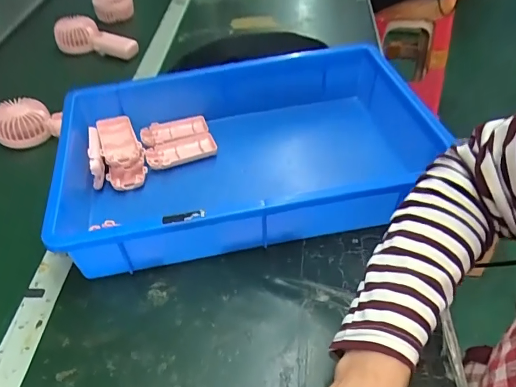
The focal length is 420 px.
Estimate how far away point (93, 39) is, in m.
0.838
